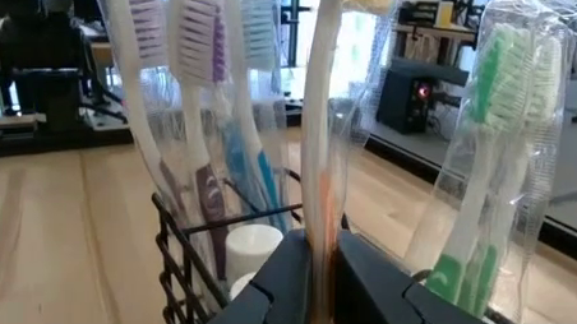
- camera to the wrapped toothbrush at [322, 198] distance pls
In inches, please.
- 3.9 in
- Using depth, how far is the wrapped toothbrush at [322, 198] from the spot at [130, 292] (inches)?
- 9.0 in
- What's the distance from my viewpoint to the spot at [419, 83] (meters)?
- 3.295 m
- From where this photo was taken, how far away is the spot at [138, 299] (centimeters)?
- 27.1 cm
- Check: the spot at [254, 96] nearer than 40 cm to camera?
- yes
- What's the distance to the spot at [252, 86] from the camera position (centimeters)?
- 16.1 cm
